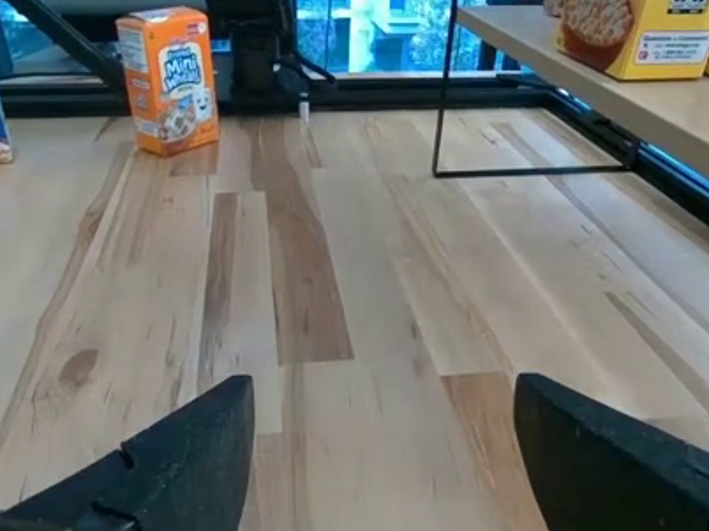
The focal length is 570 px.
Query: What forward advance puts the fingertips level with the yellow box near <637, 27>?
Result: approx. 19.0 cm
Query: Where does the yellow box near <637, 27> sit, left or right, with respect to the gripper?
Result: right
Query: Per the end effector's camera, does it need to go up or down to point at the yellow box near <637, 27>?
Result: up
